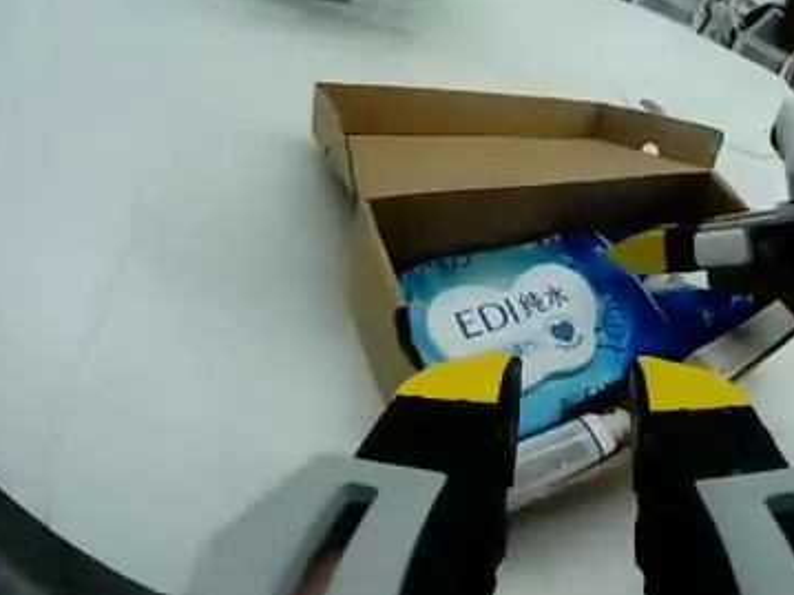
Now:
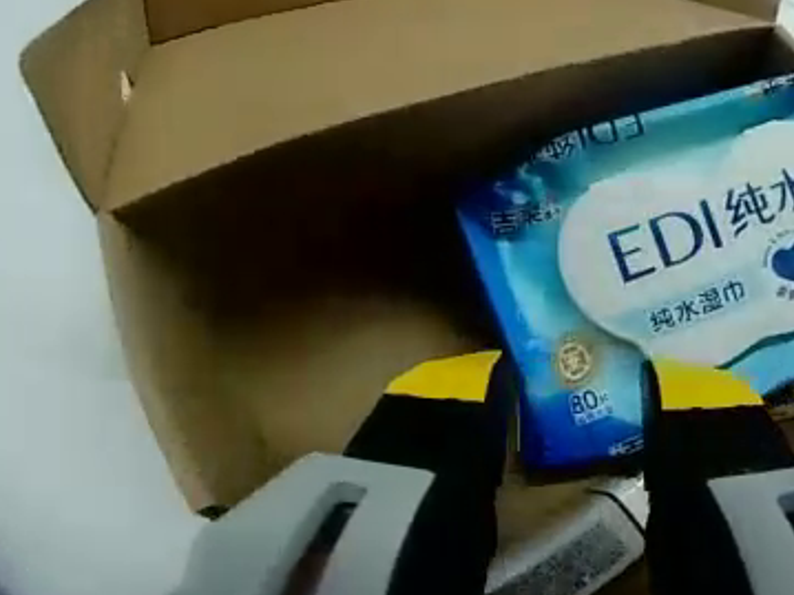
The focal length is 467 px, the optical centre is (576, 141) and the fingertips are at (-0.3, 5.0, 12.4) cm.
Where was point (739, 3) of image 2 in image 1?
[691, 157]
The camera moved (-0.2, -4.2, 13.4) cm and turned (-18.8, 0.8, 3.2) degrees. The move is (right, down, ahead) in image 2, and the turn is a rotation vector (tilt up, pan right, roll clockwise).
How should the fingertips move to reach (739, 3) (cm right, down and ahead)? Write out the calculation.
Same point in image 1: (691, 157)
Lens distortion: too large to triangulate
Depth ≈ 25.7 cm
Right of the camera ≈ 9.7 cm
Down from the camera ≈ -8.2 cm
Offset = (right, down, depth) − fingertips = (9.7, -8.2, 25.7) − (-0.3, 5.0, 12.4) = (10.0, -13.2, 13.3) cm
Between the fingers? no
